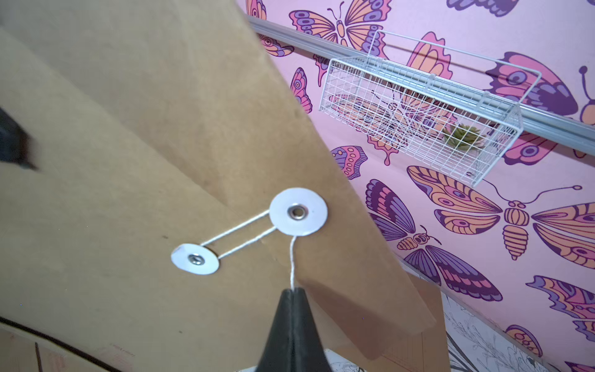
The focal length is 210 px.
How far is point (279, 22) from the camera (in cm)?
57.3
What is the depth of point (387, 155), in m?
0.523
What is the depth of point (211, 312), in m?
0.139
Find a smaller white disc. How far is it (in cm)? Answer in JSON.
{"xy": [193, 257], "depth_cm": 10.9}
